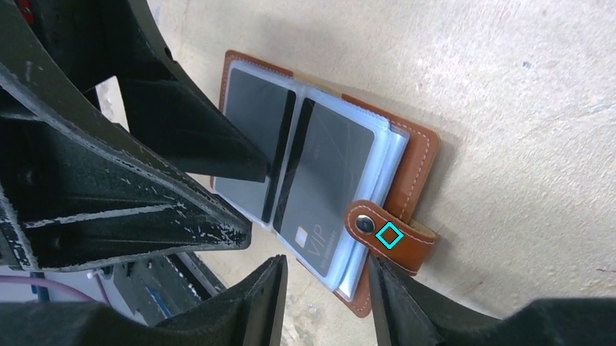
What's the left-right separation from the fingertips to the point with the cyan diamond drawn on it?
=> 2.7 cm right
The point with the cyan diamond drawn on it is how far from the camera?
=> 14.6 cm
